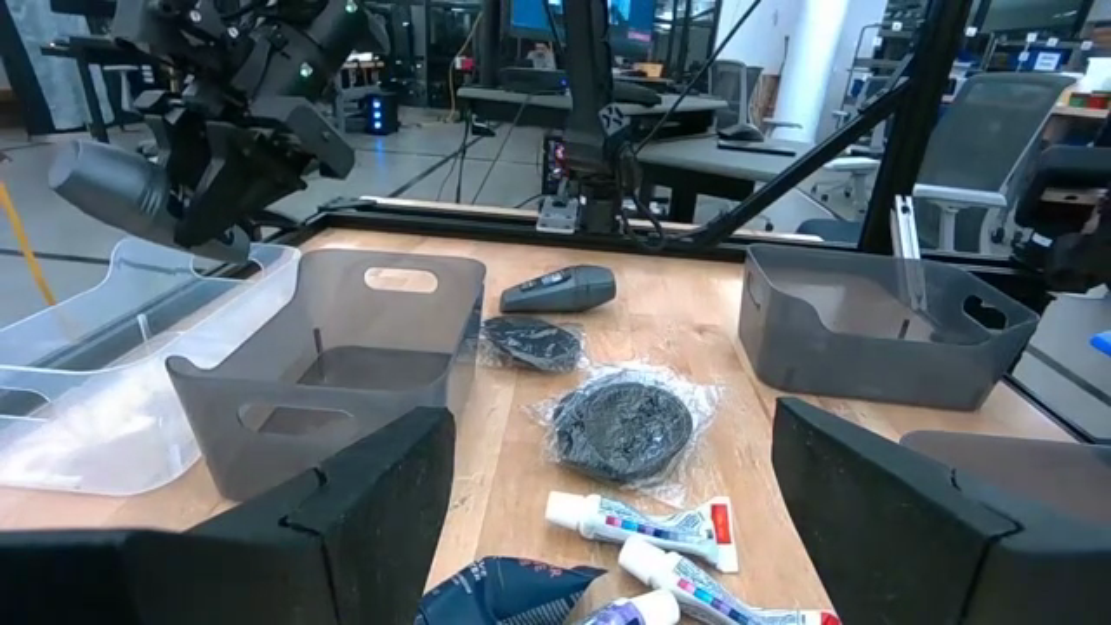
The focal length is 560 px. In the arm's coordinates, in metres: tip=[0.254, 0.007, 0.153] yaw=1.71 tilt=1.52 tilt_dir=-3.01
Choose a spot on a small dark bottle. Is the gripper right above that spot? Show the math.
Small dark bottle: at (559, 290)
Going straight down, the gripper lands: below the image
Error right in the image ≈ -0.004 m
Error up in the image ≈ 0.431 m
Image right, in the arm's axes = (cos(yaw), sin(yaw)) = (cos(1.71), sin(1.71)) = (-0.139, 0.990)
Image up, in the arm's axes = (-sin(yaw), cos(yaw)) = (-0.990, -0.139)
Move = error right · image right + error up · image up = -0.004 · (-0.139, 0.990) + 0.431 · (-0.990, -0.139) = (-0.426, -0.064) m
Target = tip + move = (0.254, 0.007) + (-0.426, -0.064) = (-0.172, -0.057) m
Length of the move = √((-0.426)² + (-0.064)²) = 0.431 m
Lined up (within 0.02 m)? 0.431 ≥ 0.02, so no
